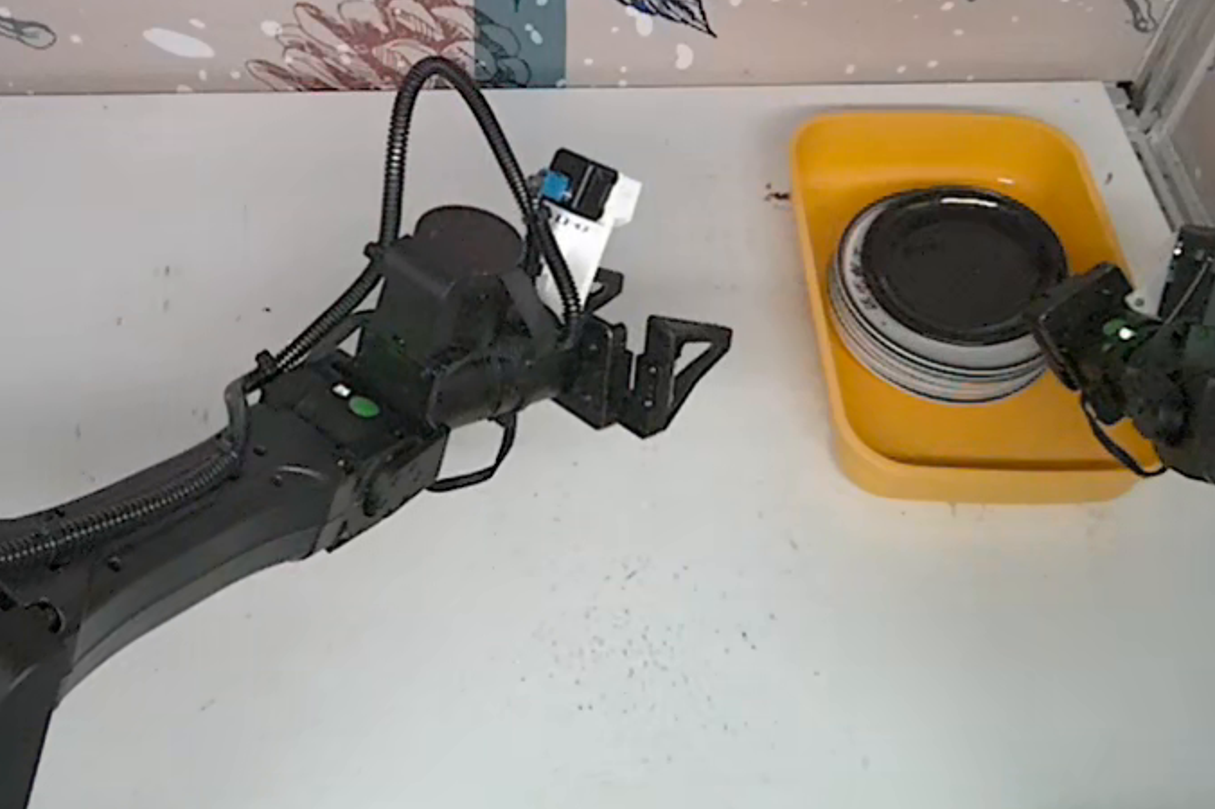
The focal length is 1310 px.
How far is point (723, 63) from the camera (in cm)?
124.1
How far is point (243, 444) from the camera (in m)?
0.582
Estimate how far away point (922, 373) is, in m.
0.975
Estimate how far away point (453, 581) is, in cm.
92.9
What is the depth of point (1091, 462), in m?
0.851
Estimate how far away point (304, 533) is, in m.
0.593
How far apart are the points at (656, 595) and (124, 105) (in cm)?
67.0
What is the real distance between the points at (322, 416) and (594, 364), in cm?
16.5
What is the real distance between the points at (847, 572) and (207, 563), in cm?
55.6
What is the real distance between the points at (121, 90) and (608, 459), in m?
0.609
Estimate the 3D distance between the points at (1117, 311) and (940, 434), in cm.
17.1
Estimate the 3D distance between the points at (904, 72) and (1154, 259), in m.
0.278
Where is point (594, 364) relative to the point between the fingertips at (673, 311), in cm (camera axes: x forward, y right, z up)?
-8.6, -5.7, -2.2
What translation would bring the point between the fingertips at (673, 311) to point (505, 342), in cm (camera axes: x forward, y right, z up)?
-10.0, -10.6, -0.9
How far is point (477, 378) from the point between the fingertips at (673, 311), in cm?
17.1
